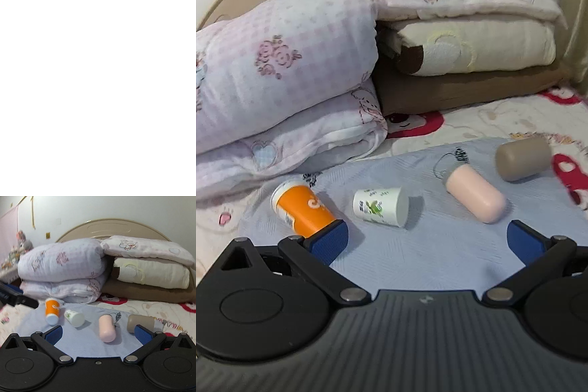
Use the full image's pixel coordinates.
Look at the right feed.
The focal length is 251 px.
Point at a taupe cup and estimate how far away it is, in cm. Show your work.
Location: (522, 159)
Opposite edges: (517, 139), (530, 177)
Span in the image = sqrt((530 - 517)^2 + (177 - 139)^2) = 40 px
Actual span ≈ 7.8 cm
Depth = focal length * actual span / span in the image = 251 * 7.8 / 40 = 48.9 cm
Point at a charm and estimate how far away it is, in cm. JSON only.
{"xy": [455, 158], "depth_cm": 53.4}
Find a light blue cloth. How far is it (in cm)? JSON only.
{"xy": [422, 251], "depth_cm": 38.7}
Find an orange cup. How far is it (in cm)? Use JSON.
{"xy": [303, 206], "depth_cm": 36.2}
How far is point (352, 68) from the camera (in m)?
0.421
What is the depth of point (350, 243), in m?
0.393
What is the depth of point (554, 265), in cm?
7.3
